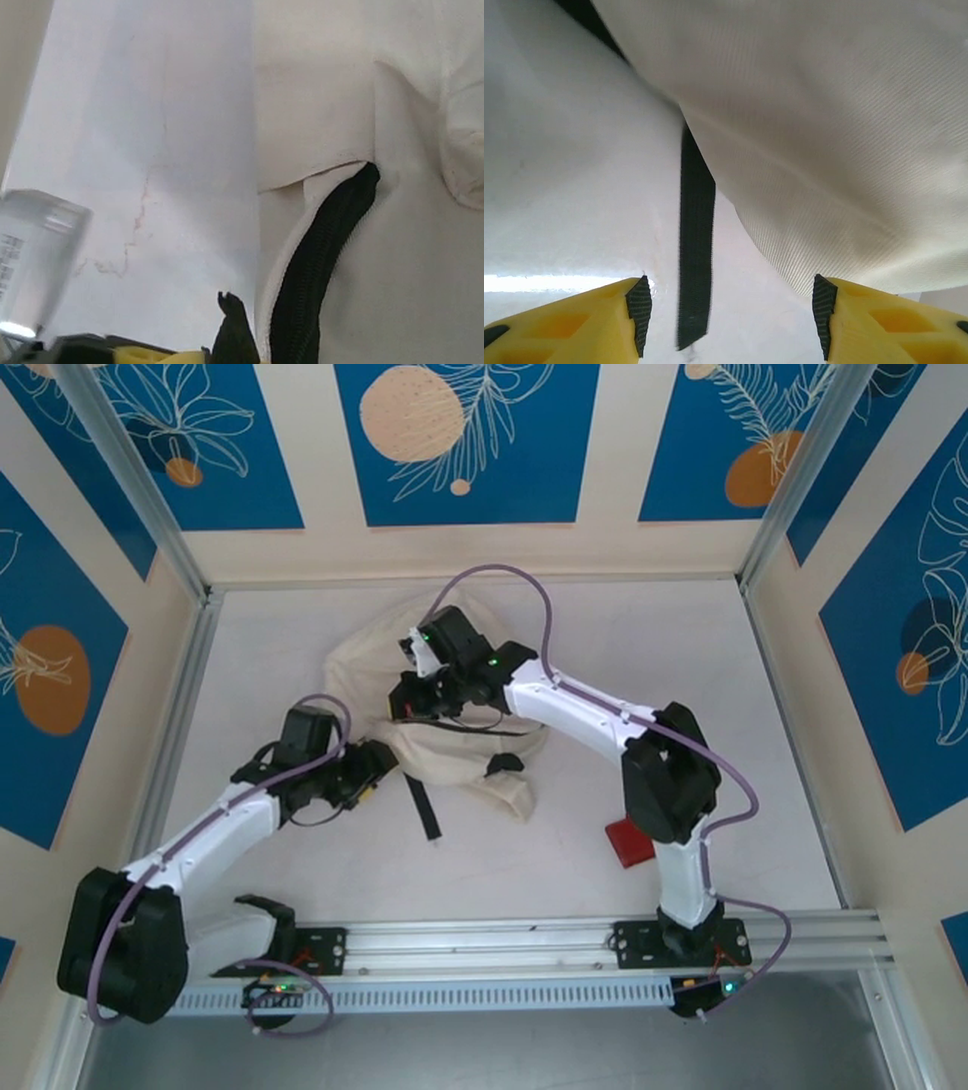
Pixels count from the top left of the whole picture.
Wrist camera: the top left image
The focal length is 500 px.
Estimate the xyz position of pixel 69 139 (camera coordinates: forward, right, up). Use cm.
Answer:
(41.4, -14.7, 3.6)

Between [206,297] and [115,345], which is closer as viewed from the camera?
[115,345]

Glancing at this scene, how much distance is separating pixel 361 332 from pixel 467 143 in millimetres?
103

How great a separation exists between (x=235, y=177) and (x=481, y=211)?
0.444ft

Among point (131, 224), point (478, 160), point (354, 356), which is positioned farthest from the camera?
point (131, 224)

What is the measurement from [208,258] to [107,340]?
108 mm

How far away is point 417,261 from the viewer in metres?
0.228

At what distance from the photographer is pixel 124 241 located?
36.2 cm

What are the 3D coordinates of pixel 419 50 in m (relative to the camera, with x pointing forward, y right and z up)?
(0.234, 0.081, 0.060)

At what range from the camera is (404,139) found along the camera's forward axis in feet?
0.772

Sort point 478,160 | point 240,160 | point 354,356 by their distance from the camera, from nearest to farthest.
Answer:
point 478,160 < point 354,356 < point 240,160

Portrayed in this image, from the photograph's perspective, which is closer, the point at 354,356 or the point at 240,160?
the point at 354,356

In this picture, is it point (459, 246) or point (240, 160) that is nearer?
point (459, 246)

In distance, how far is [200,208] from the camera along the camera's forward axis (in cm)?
31.6

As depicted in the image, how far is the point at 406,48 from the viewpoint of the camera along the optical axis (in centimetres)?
23.8

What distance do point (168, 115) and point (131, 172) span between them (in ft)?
0.180

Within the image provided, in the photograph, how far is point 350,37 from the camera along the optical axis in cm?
25.6

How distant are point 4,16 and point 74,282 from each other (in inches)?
10.88

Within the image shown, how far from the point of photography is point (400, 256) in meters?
0.233

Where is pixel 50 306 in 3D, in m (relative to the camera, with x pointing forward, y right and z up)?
(0.147, -0.059, -0.038)

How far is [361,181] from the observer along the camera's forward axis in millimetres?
239

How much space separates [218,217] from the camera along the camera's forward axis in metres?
0.306
